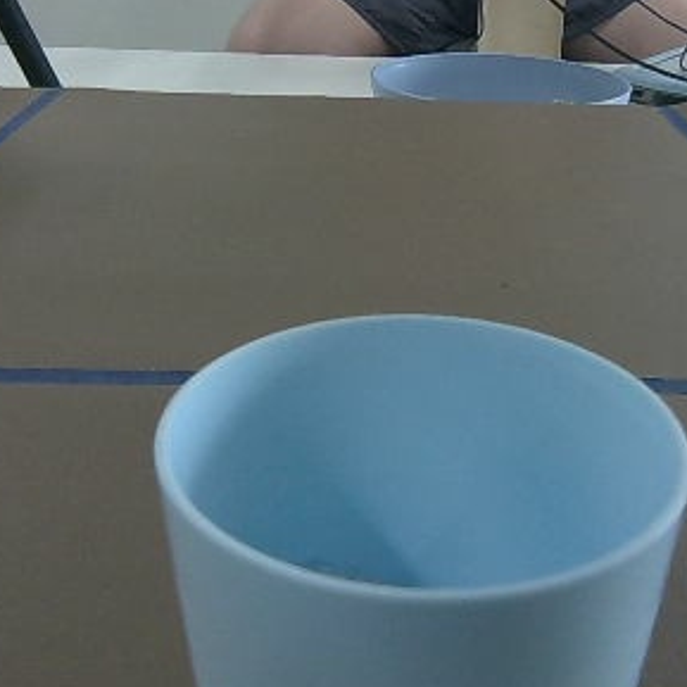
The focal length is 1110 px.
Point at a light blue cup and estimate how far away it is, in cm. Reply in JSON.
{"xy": [424, 509], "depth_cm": 19.8}
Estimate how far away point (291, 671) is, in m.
0.13
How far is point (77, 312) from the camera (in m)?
0.40
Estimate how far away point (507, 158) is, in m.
0.61
